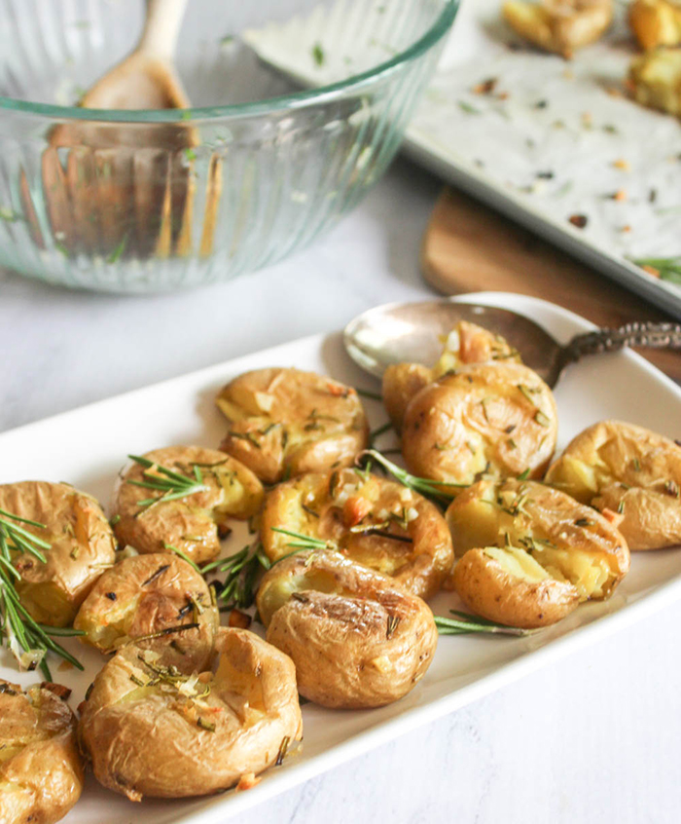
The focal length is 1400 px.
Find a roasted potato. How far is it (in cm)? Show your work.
Location: (190, 720)
Edge pixels: (81, 745), (297, 694)
Apparent size = sqrt((297 - 81)^2 + (745 - 694)^2) = 222 px
True size ≈ 4.9 cm
Depth = focal length * true size / apparent size = 1400 * 4.9 / 222 = 30.9 cm
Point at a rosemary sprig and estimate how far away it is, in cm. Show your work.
Location: (415, 480)
Edge pixels: (361, 454), (452, 497)
Apparent size = sqrt((452 - 361)^2 + (497 - 454)^2) = 101 px
True size ≈ 2.8 cm
Depth = focal length * true size / apparent size = 1400 * 2.8 / 101 = 38.8 cm
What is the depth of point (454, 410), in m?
0.385
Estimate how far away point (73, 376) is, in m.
0.454
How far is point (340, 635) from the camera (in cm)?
32.2
